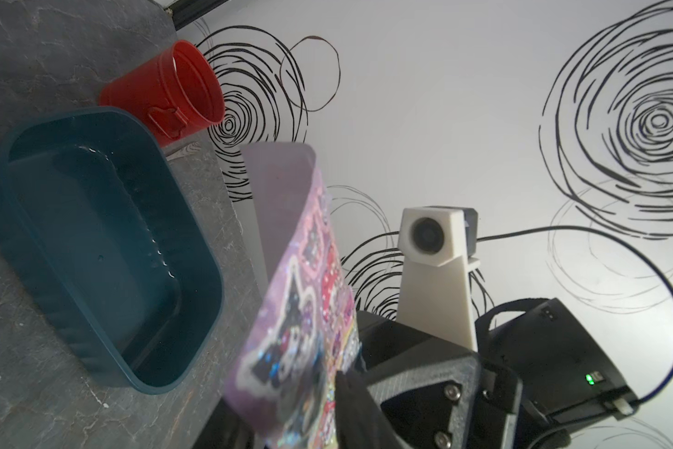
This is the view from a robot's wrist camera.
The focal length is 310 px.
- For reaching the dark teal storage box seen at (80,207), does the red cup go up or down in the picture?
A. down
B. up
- A.
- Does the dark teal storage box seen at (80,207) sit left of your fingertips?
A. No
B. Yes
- B.
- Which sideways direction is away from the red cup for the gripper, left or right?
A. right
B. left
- A.
